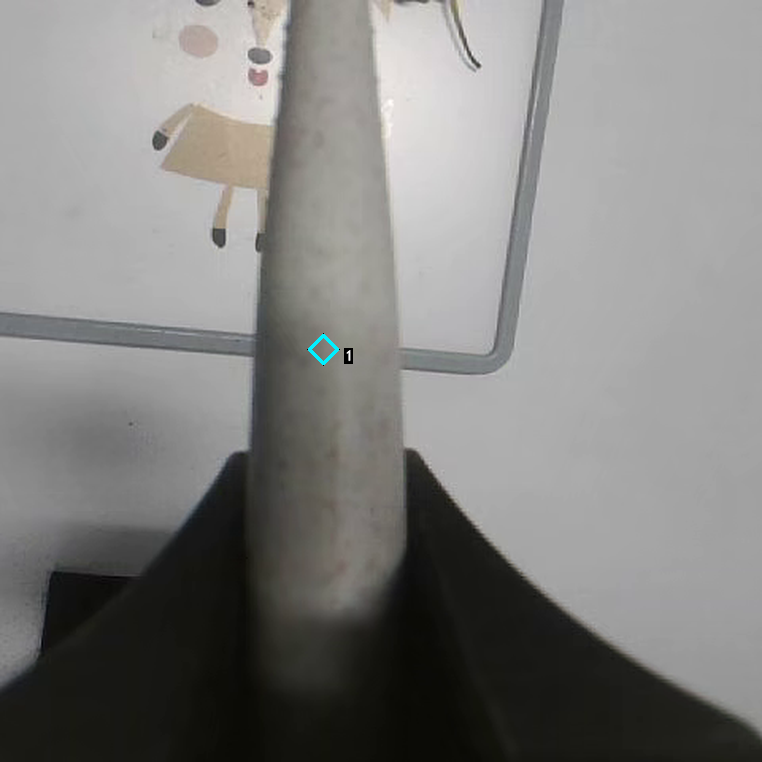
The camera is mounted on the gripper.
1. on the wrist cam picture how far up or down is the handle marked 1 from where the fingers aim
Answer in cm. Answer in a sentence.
In the wrist camera image, the vertical offset of the handle marked 1 from the gripper's pointing line is 3.6 centimetres up.
